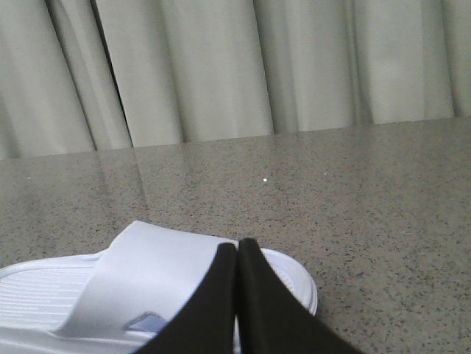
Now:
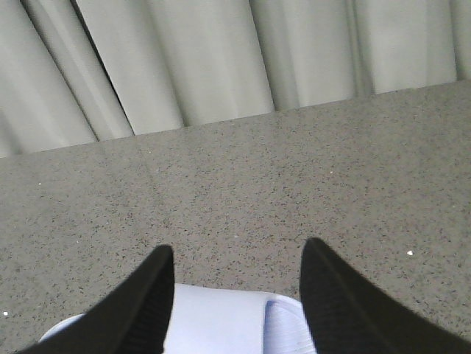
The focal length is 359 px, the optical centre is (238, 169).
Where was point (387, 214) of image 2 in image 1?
[381, 204]
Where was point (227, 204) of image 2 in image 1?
[215, 195]
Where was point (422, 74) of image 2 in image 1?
[419, 108]
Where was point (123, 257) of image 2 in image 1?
[96, 231]
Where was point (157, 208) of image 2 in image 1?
[142, 196]
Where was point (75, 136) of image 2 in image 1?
[74, 143]
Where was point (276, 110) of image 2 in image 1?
[275, 133]
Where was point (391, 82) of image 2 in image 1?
[389, 115]
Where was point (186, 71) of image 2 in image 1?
[192, 89]
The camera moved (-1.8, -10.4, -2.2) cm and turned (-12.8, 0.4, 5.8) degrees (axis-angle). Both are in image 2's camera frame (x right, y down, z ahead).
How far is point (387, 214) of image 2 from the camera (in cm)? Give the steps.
Same point in image 1: (381, 204)
Lens distortion: small
With the camera's turn undone = (381, 204) rotated by (12.8, -0.4, -5.8) degrees = (378, 109)
Parallax in y = 109 - 214 = -105 px
Pixels from centre = 109 - 169 = -60 px
Depth = (focal length × move down - pixels from centre × move ahead) / parallax = (359 × (-10.4) - (-60) × (-2.2)) / (-105) = (-3733.6 - 132) / (-105) = -3865.6 / (-105) = 36.8 cm
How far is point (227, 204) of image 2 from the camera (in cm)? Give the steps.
Same point in image 1: (215, 195)
Lens distortion: small
With the camera's turn undone = (215, 195) rotated by (12.8, -0.4, -5.8) degrees = (211, 117)
Parallax in y = 117 - 204 = -87 px
Pixels from centre = 117 - 169 = -52 px
Depth = (focal length × move down - pixels from centre × move ahead) / parallax = (359 × (-10.4) - (-52) × (-2.2)) / (-87) = (-3733.6 - 114.4) / (-87) = -3848 / (-87) = 44.2 cm
